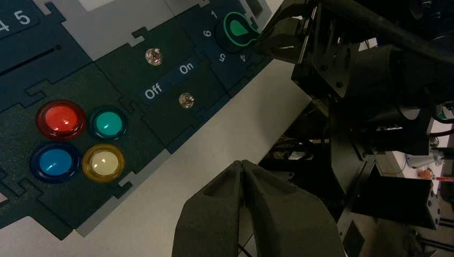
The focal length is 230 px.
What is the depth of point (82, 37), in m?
0.200
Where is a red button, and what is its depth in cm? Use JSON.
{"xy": [60, 117], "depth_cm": 17.9}
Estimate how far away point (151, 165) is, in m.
0.224
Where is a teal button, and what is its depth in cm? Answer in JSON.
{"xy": [109, 122], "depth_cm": 19.8}
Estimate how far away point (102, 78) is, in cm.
20.6
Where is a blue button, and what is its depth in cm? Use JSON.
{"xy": [55, 160], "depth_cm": 17.6}
